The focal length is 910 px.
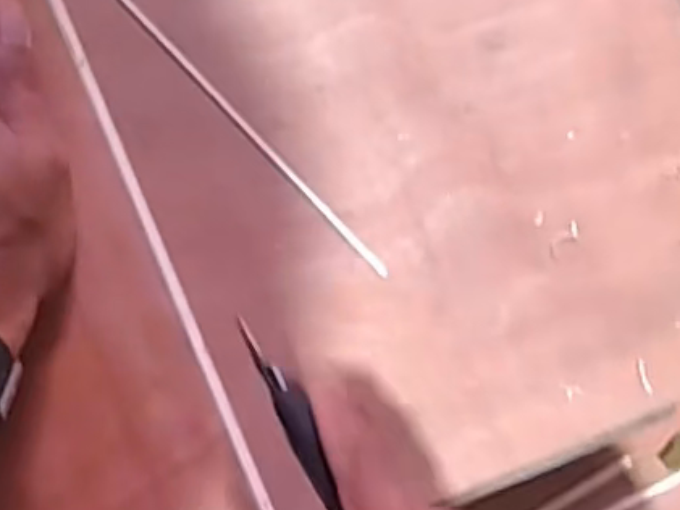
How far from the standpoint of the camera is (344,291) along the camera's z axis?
1.351 ft

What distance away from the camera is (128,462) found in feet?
1.260

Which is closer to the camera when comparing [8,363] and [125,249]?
[8,363]

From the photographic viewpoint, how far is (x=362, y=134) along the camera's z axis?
40.2 cm

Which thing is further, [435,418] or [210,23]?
[435,418]

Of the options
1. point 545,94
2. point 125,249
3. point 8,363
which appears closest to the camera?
point 8,363

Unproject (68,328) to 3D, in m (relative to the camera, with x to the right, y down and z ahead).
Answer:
(-0.113, 0.031, 0.375)

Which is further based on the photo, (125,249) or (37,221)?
(125,249)

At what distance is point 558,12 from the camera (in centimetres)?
40.7

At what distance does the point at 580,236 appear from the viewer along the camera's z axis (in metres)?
0.425

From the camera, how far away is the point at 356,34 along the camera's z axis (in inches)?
15.60

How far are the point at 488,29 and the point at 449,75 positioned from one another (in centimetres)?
2.6

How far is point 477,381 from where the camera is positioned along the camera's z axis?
427 mm

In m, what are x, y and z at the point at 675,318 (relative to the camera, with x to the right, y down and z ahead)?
(0.152, 0.028, 0.440)

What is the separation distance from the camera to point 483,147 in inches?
16.24

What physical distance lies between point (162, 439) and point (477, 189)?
175 millimetres

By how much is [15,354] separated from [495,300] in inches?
8.32

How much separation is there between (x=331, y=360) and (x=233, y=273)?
5.9cm

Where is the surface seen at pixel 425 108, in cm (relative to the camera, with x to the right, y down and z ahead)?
(3.8, -6.5, 40.6)

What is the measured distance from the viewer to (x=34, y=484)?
1.247 feet

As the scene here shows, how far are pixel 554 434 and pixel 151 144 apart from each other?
224 millimetres

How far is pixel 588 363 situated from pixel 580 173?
87 mm

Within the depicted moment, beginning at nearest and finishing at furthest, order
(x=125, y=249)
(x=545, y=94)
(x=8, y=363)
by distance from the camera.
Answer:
(x=8, y=363)
(x=125, y=249)
(x=545, y=94)
